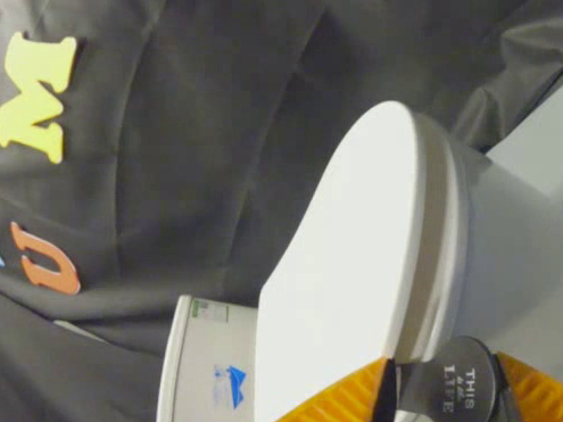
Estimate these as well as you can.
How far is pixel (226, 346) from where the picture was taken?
0.578 m

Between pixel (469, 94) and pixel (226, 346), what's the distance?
0.886 m

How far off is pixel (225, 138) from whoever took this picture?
0.975 m

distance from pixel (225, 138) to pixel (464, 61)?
0.662 m

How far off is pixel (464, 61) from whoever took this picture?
0.772 m

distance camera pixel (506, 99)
0.796 m

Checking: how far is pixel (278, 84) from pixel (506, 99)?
0.607 m

